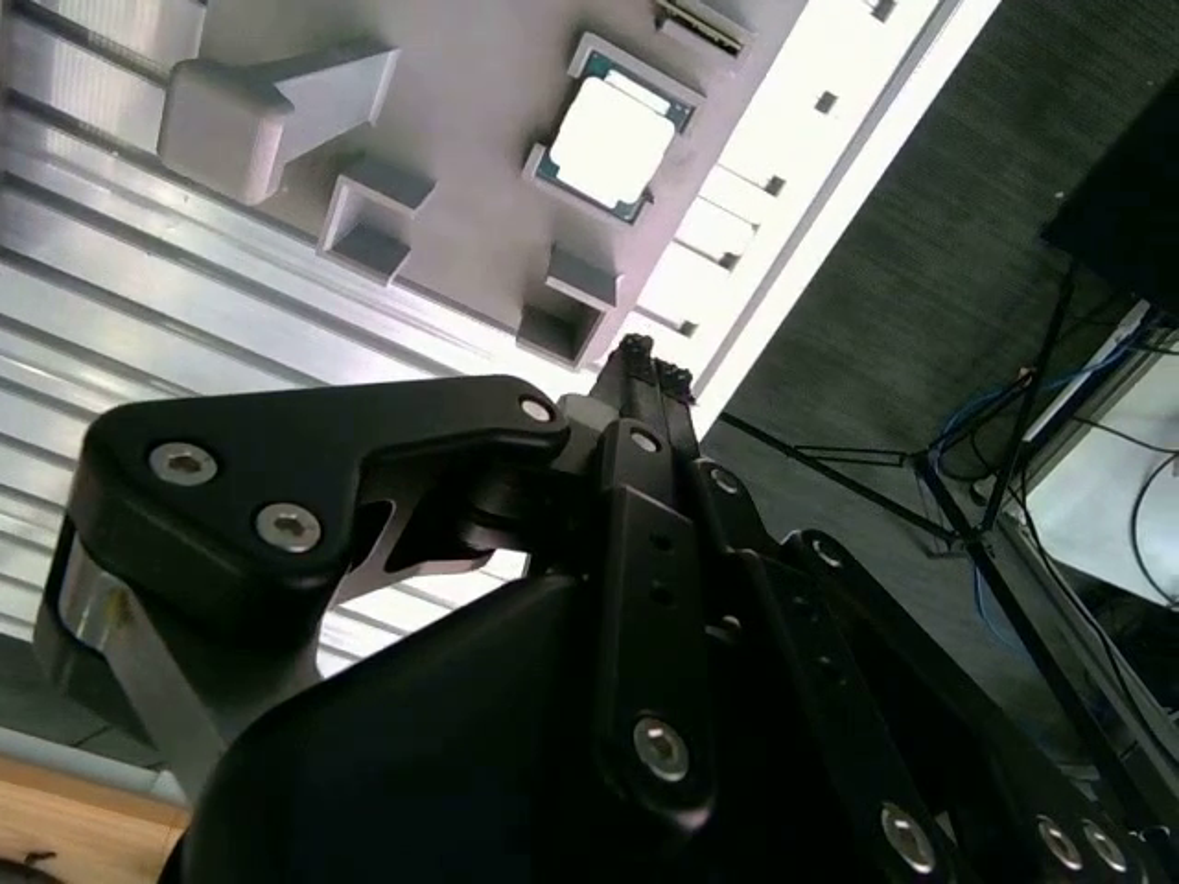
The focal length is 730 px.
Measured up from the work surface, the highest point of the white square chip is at 1.7 centimetres.
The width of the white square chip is 4.3 centimetres.
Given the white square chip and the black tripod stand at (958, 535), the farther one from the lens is the black tripod stand.
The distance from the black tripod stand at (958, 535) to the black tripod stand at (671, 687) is 111.9 centimetres.
